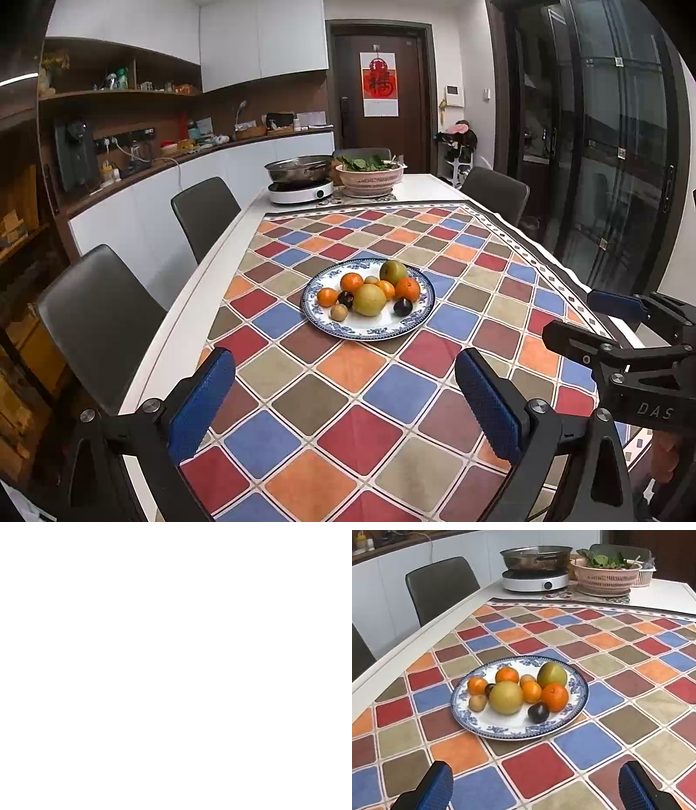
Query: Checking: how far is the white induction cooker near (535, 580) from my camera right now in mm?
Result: Roughly 891 mm from the viewpoint.
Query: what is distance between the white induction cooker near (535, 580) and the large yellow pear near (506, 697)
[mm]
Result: Somewhere around 612 mm.
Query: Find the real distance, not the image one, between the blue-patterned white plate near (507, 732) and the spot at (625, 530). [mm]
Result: Straight line: 2341 mm.
